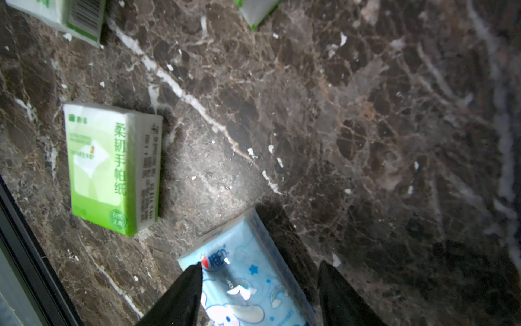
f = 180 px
(1) Sideways move to line up with the blue tissue pack at column 248, row 270, please.
Solution: left 6mm
(2) From this vantage point, how far off is the blue tissue pack at column 248, row 270?
Solution: about 98mm
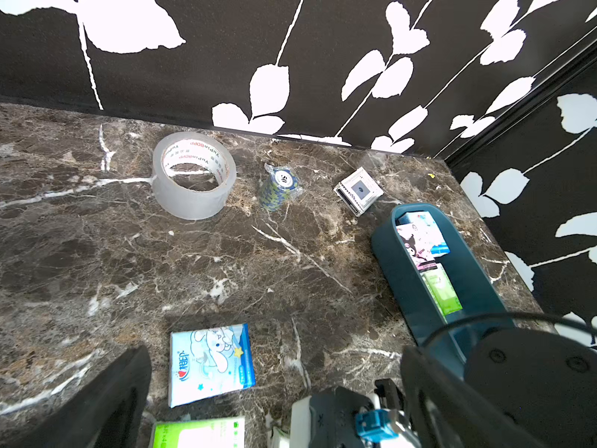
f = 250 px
(3) Sideways move to line up with the blue pack at column 211, row 364, please.
Solution: left 62mm
(4) From this vantage point, how far off is the blue pack at column 211, row 364?
Solution: about 226mm
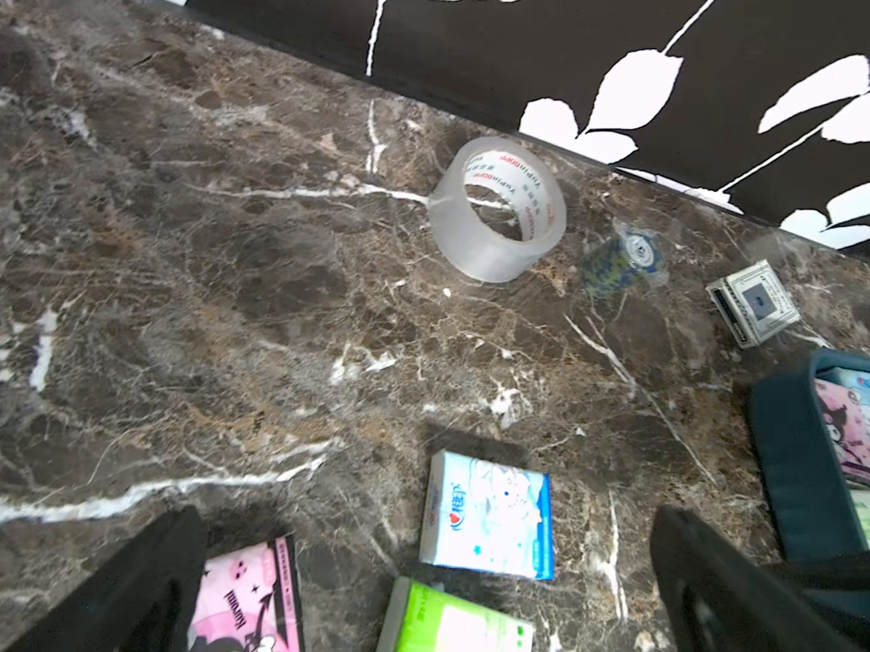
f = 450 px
(5) Sideways move to line up with the pink pack at column 252, row 617, please.
Solution: left 79mm
(6) From this vantage point, how far off is the box at column 791, row 464?
Solution: about 353mm
